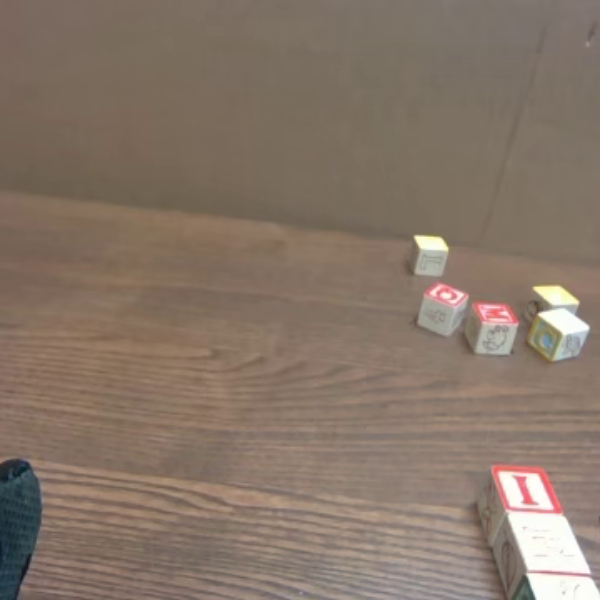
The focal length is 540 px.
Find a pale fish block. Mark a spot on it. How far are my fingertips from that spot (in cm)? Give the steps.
Where the fingertips would meet: at (310, 492), depth ≈ 9.5 cm
Pale fish block: at (534, 547), depth ≈ 24.9 cm
Forward = object depth − fingertip depth = 24.9 − 9.5 = 15.4 cm
Right of the fingertips ≈ 10.2 cm
Down from the fingertips ≈ 8.0 cm
Total distance = √(forward² + right² + down²) = √(15.4² + 10.2² + 8.0²) = 20.1 cm
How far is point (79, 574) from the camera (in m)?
0.245
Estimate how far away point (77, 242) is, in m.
0.529
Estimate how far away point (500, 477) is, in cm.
28.4
